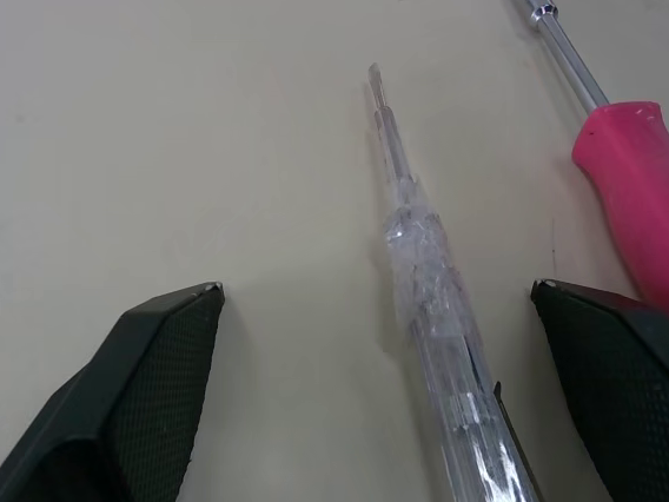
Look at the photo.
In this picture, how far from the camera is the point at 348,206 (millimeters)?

113 mm

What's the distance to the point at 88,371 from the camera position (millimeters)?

63 mm

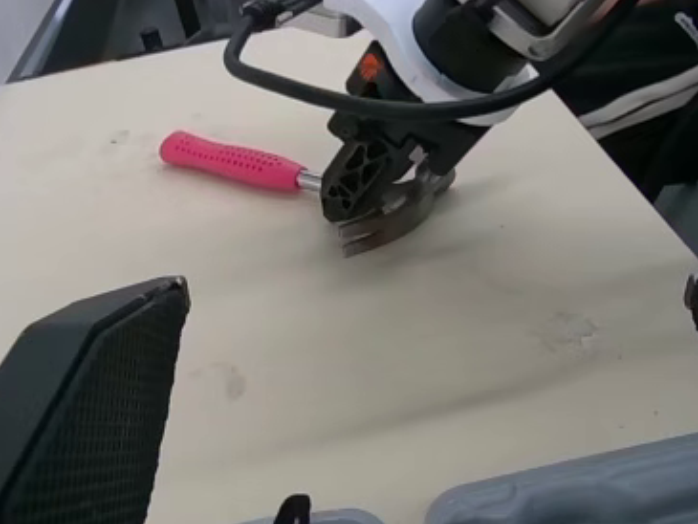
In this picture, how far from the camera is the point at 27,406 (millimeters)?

66 mm

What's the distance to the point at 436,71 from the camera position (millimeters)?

297 mm

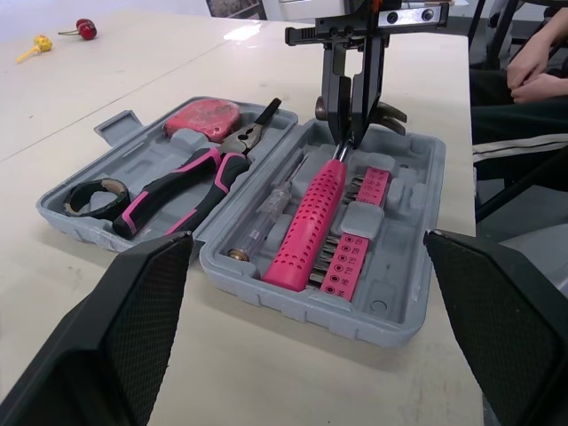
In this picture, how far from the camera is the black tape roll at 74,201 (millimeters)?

234 mm

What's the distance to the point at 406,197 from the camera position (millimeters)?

241 mm

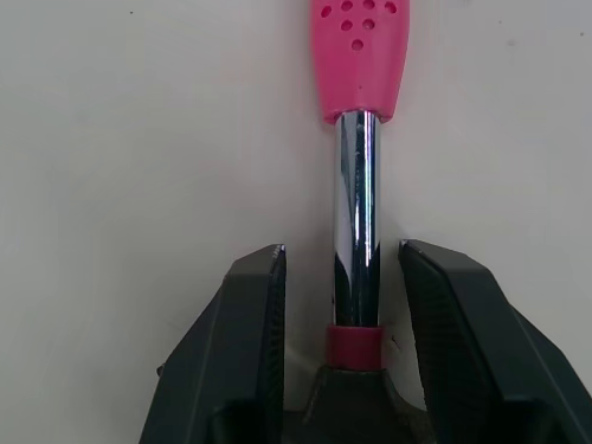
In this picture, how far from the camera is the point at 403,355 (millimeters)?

96 mm

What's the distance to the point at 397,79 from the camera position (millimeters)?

98 mm

